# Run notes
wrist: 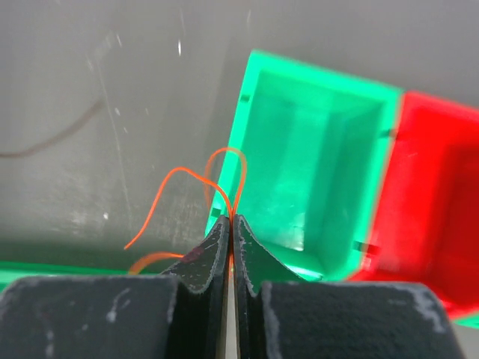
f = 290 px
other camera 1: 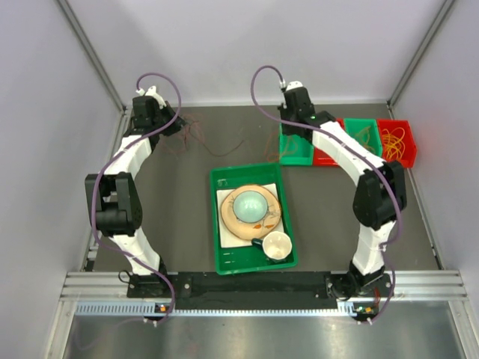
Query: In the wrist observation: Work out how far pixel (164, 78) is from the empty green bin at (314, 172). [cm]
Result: 18.1 cm.
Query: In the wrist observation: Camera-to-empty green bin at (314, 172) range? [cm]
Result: 30.2 cm.
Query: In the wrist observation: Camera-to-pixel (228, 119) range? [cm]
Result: 30.2 cm.
